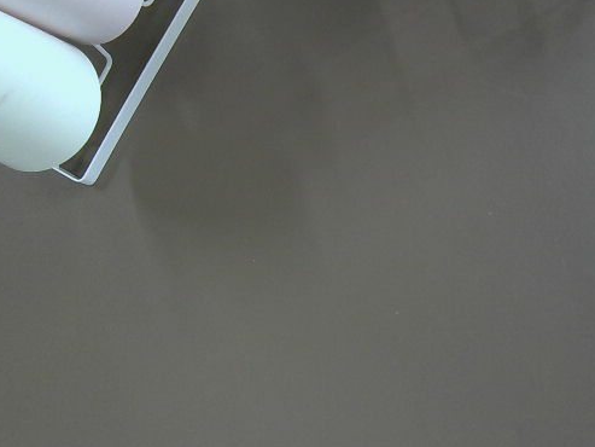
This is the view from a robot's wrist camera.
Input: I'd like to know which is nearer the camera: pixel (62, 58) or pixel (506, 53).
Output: Pixel (62, 58)
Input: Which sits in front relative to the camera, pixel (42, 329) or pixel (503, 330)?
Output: Pixel (503, 330)
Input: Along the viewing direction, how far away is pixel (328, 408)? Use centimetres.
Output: 35.8 centimetres
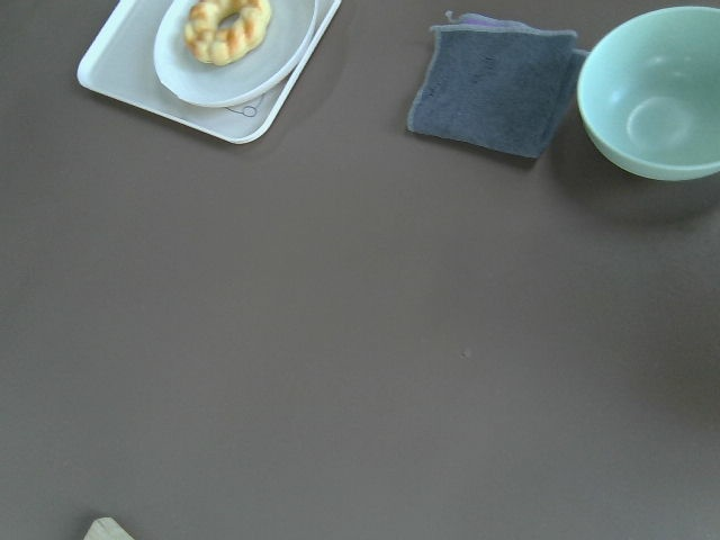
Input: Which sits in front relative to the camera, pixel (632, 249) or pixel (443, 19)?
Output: Pixel (632, 249)
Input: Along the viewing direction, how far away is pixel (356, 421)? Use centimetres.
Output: 41.5 centimetres
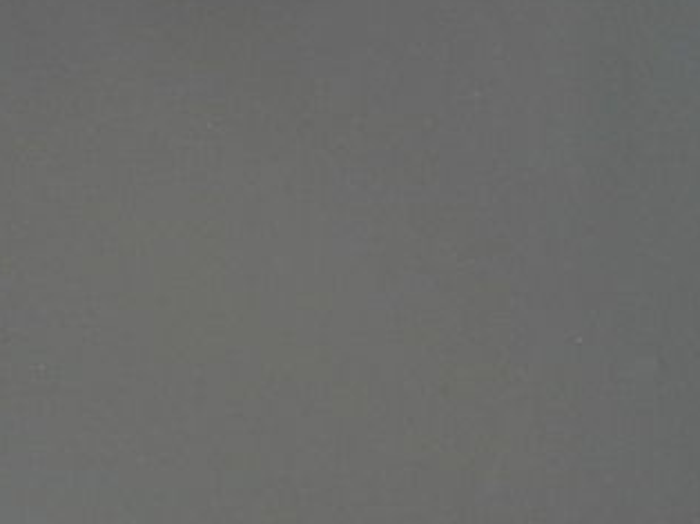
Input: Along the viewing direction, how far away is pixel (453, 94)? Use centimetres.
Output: 32.1 centimetres
